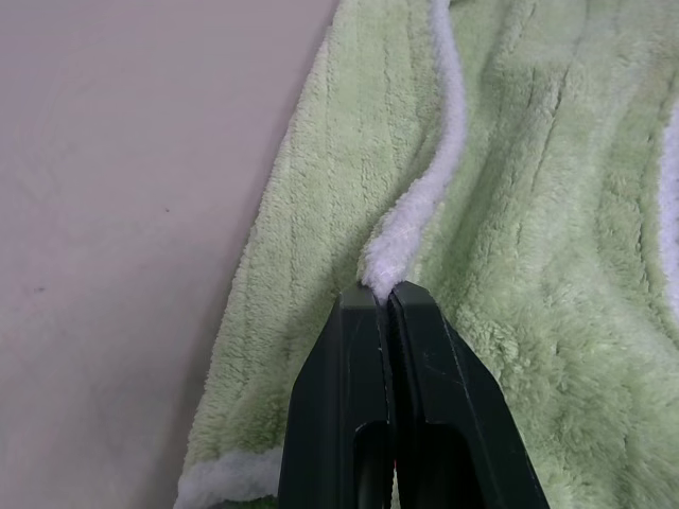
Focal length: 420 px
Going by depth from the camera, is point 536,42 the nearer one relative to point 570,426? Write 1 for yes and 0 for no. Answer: 0
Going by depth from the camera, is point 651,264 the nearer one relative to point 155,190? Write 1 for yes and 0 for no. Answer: 1
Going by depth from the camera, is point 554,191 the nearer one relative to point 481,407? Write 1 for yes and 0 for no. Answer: 0
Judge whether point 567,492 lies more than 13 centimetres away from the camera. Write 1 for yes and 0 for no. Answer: 0
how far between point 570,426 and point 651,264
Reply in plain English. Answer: The straight-line distance between point 570,426 and point 651,264 is 5.2 centimetres.
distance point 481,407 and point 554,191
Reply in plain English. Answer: The direct distance between point 481,407 and point 554,191 works out to 7.5 centimetres.
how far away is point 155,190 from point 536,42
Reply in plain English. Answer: The distance from point 536,42 to point 155,190 is 15.7 centimetres.
